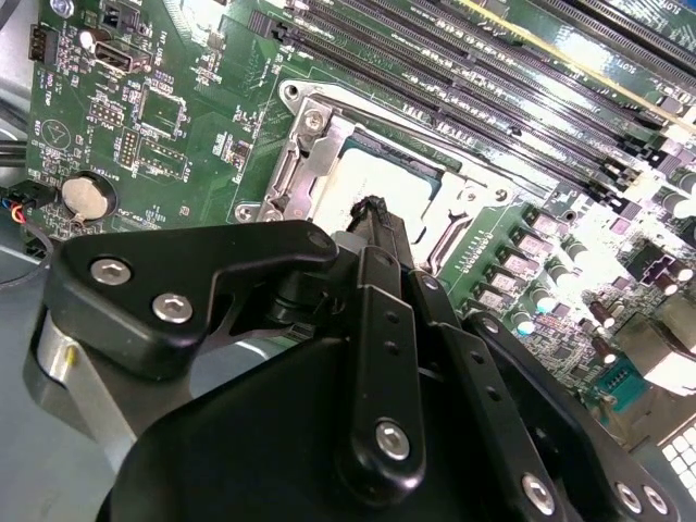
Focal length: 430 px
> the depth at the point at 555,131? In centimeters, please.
about 16.5 centimeters
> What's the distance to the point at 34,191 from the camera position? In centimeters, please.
about 18.5 centimeters
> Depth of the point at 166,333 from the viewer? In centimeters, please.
about 6.9 centimeters
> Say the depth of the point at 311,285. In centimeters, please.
about 11.2 centimeters
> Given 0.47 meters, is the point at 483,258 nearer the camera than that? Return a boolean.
true
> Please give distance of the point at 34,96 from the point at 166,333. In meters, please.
about 0.165 meters
